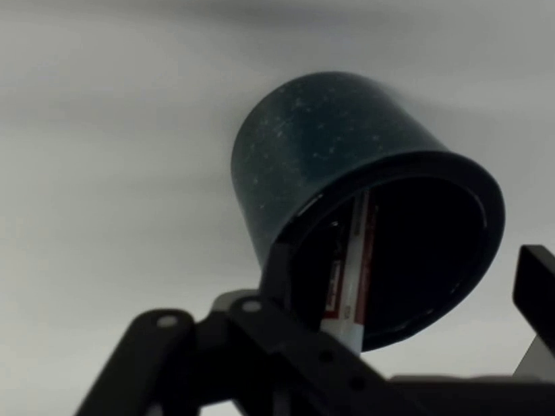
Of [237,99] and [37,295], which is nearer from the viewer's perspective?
[237,99]

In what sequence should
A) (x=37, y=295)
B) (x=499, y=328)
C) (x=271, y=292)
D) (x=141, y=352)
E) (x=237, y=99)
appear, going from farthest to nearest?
(x=499, y=328)
(x=37, y=295)
(x=237, y=99)
(x=271, y=292)
(x=141, y=352)

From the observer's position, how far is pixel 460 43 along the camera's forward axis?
25.1cm

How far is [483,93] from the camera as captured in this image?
27.2 centimetres

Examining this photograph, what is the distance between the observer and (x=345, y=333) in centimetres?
19.5

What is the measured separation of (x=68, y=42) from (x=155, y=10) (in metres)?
0.037

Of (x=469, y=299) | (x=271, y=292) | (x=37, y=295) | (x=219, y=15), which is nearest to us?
(x=271, y=292)

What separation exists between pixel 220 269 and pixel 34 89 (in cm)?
13.7

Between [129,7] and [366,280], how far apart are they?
146 millimetres

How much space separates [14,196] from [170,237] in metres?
0.076

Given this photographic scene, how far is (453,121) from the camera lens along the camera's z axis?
27.7 cm

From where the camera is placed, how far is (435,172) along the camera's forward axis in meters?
0.174

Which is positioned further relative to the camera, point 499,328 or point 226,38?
point 499,328

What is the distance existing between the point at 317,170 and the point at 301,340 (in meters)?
0.086

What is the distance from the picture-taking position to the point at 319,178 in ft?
0.560

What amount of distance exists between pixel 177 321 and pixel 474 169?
0.122m

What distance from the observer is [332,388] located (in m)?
0.084

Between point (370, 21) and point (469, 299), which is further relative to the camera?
point (469, 299)

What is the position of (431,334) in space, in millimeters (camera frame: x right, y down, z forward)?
(126, 103, 394)

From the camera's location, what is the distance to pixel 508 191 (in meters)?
0.322

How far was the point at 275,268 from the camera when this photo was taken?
14.1 cm

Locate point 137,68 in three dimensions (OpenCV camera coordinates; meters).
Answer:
(-0.059, -0.060, 0.217)

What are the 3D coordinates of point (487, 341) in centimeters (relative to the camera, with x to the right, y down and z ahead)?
(18.3, 11.7, 42.0)
